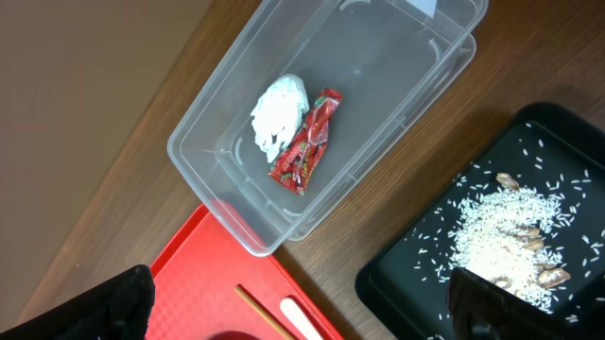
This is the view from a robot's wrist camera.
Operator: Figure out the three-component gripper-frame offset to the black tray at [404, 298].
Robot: Right 4.7 in, then down 8.4 in, then forward 7.4 in.
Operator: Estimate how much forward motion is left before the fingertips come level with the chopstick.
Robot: 8.5 in.
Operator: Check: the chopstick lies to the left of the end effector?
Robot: Yes.
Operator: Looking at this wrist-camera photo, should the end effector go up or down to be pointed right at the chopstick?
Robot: Down.
